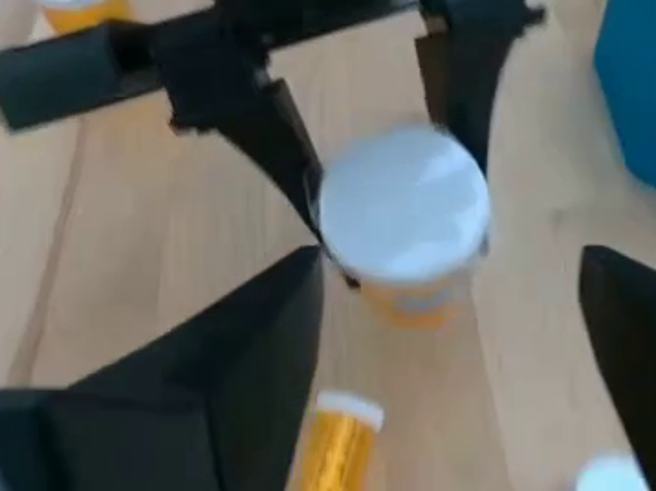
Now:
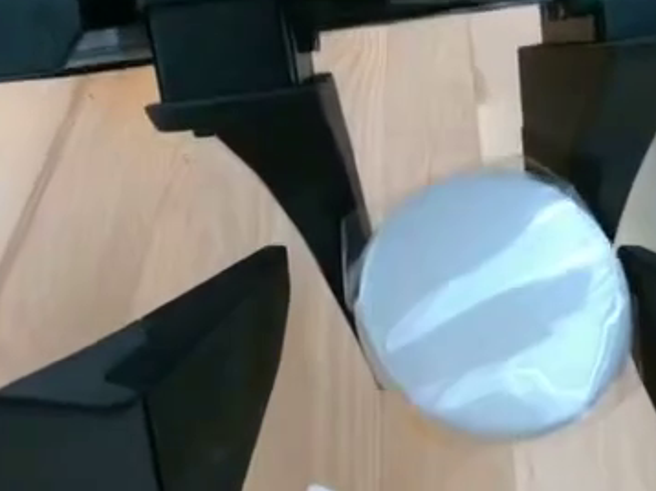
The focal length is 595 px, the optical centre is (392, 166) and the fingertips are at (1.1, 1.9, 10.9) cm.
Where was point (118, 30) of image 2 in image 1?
[141, 71]
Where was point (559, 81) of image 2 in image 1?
[434, 59]
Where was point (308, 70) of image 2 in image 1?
[265, 80]
